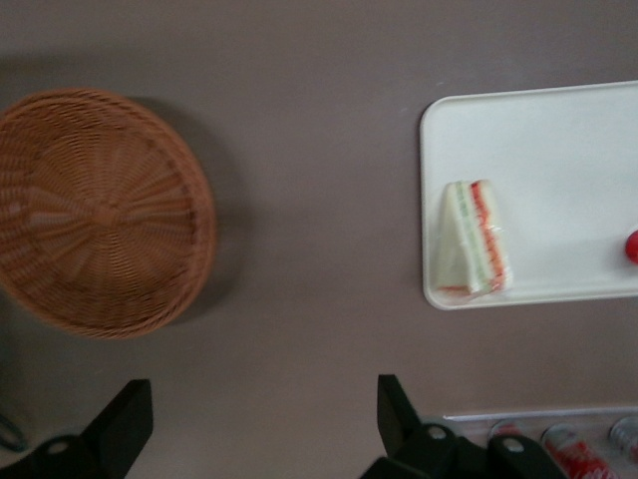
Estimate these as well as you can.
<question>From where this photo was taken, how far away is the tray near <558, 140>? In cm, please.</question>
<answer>about 46.3 cm</answer>
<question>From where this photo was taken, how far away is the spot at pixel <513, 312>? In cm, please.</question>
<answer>about 51.6 cm</answer>
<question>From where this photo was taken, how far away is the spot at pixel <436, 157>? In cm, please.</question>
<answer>about 47.2 cm</answer>
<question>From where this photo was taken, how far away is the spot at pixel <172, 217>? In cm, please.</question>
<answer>about 48.9 cm</answer>
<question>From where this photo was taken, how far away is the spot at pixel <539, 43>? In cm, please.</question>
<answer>about 44.2 cm</answer>
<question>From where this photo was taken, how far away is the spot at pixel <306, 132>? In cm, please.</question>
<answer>about 47.3 cm</answer>
